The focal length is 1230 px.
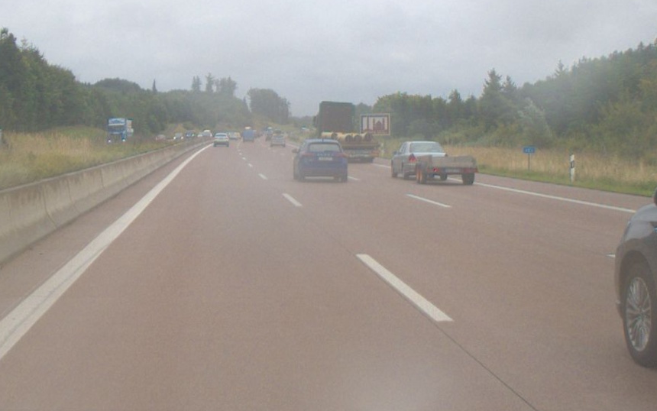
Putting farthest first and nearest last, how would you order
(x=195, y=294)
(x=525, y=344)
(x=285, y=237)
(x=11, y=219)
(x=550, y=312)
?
(x=285, y=237), (x=11, y=219), (x=195, y=294), (x=550, y=312), (x=525, y=344)

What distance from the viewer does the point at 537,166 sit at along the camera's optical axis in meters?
55.0

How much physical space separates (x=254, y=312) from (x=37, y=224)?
26.4ft

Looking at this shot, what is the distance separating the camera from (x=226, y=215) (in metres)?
24.7

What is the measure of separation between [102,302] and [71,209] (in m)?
11.0

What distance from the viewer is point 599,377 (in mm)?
8387

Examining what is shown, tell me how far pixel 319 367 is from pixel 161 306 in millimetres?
3369

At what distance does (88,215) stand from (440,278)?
1198 cm

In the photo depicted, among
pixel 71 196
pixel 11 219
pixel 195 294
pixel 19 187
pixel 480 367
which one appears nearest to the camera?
pixel 480 367

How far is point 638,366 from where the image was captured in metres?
8.86

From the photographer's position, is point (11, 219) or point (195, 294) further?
point (11, 219)

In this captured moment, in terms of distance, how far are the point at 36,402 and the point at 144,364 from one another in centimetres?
133

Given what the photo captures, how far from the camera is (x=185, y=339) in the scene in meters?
9.54

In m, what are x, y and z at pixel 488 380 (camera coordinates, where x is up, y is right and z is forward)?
(-1.07, 1.02, 8.11)

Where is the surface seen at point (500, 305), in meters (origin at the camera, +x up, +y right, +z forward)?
(-0.90, 1.61, 11.86)

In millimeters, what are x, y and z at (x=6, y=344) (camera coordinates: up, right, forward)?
(-1001, -2418, 9197)

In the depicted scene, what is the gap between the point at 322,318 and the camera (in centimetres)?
1094

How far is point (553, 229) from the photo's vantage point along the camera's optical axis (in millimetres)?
21845

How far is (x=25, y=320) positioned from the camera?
34.2 ft

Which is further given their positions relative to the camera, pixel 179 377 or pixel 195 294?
pixel 195 294

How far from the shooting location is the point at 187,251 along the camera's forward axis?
1696cm

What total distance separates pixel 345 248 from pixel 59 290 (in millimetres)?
6141

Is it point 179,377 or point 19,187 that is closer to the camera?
point 179,377
